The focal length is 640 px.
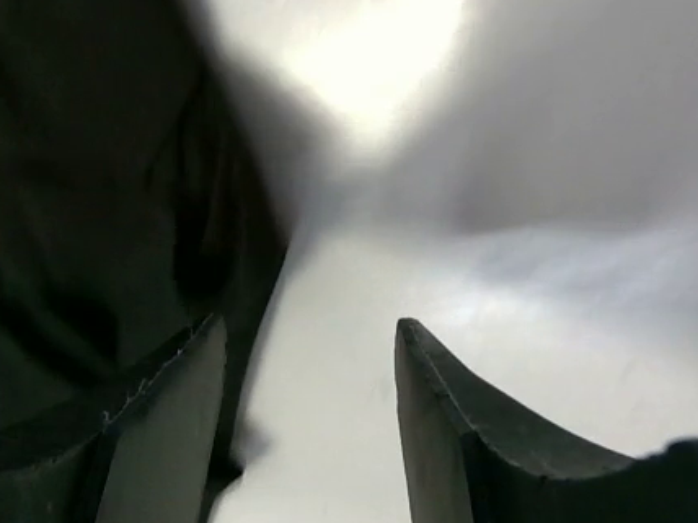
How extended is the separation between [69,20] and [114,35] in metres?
0.015

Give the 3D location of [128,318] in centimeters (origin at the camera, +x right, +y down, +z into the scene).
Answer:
(-8.2, 2.1, 23.5)

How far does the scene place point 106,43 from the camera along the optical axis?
0.552ft

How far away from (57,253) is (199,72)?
0.332ft

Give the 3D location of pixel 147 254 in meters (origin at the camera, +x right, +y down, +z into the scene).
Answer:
(-0.066, -0.002, 0.209)

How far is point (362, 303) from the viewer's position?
7.22 inches

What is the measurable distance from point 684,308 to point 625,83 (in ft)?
0.177

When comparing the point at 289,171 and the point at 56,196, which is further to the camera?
the point at 56,196

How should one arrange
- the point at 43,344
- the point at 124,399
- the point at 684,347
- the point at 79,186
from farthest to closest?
the point at 43,344 → the point at 79,186 → the point at 684,347 → the point at 124,399

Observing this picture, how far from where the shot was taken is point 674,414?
16.0 cm

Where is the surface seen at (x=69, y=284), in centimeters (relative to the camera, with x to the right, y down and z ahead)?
(-10.5, 0.9, 23.7)

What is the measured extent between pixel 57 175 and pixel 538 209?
5.81 inches

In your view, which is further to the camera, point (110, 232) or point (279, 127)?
point (110, 232)

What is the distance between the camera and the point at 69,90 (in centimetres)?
18.0

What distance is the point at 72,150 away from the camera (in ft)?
0.632

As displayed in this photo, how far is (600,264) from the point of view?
0.484ft

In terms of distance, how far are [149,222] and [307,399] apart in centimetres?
7.8

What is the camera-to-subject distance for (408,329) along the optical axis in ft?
0.439

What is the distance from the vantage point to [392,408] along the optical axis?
0.202m

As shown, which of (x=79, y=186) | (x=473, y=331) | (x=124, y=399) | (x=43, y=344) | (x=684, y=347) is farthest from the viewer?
(x=43, y=344)

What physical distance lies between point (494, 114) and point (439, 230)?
0.033 meters

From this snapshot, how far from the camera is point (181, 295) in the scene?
0.208 m

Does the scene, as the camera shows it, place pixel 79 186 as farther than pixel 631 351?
Yes
